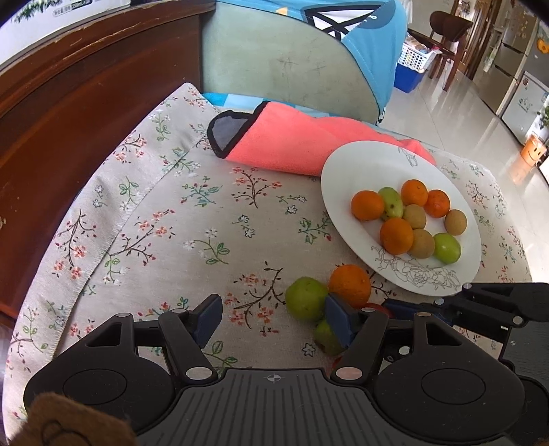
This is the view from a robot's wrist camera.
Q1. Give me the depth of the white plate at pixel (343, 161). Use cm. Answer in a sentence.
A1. Along the camera's viewing axis, the white plate at pixel (343, 161) is 26.8 centimeters out.

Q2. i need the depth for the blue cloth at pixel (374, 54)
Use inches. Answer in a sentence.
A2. From where the picture was taken, the blue cloth at pixel (374, 54) is about 11.3 inches away.

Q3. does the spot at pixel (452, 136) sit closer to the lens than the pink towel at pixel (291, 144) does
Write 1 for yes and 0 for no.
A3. 0

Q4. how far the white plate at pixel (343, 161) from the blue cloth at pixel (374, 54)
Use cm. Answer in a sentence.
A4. distance from the white plate at pixel (343, 161) to the blue cloth at pixel (374, 54) is roughly 20.1 centimeters

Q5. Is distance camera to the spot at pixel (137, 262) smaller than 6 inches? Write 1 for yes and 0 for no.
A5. 0

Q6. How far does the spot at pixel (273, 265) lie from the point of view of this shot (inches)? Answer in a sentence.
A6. In camera coordinates, the spot at pixel (273, 265) has a depth of 8.1 inches.

